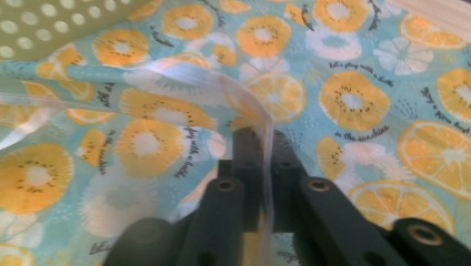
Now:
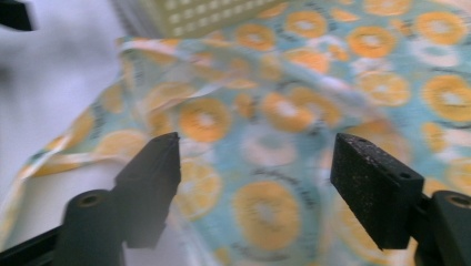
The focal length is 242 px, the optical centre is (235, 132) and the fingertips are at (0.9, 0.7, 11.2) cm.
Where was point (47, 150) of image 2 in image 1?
out of view
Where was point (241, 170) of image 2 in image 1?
[72, 250]
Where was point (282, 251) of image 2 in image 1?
out of view
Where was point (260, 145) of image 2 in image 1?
[106, 206]
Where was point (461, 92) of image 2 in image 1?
[363, 91]
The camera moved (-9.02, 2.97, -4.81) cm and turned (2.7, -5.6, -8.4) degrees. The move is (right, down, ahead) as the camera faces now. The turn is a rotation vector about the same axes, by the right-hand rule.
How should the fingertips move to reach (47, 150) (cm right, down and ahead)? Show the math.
Match in image 1: out of view, so can't triangulate
Estimated depth: about 20.0 cm
Right of the camera: about -15.7 cm
Down from the camera: about 1.5 cm
Offset = (right, down, depth) - fingertips = (-15.7, 1.5, 20.0) - (0.9, 0.7, 11.2) = (-16.6, 0.8, 8.8) cm
Is that point where the fingertips would close? no
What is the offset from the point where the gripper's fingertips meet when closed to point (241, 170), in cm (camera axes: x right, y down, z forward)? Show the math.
Match in image 1: (72, 250)
Lens distortion: small
With the camera's turn undone = (72, 250) rotated by (-2.7, 5.6, 8.4) degrees = (86, 234)
Disparity in x = 86 - 241 = -155 px
Pixels from centre = 86 - 235 = -149 px
Depth = (focal length * move right - pixels from centre * move ahead) / disparity = (242 * (-9.02) - (-149) * (-4.81)) / (-155) = (-2182.84 - 716.69) / (-155) = -2899.53 / (-155) = 18.7 cm
Right of the camera = (x - centre x) * depth / focal length = (241 - 235) * 18.7 / 242 = 0.5 cm
Down from the camera = (y - centre y) * depth / focal length = (170 - 132) * 18.7 / 242 = 2.9 cm
Offset = (right, down, depth) - fingertips = (0.5, 2.9, 18.7) - (0.9, 0.7, 11.2) = (-0.4, 2.2, 7.5) cm
Is that point where the fingertips would close? no
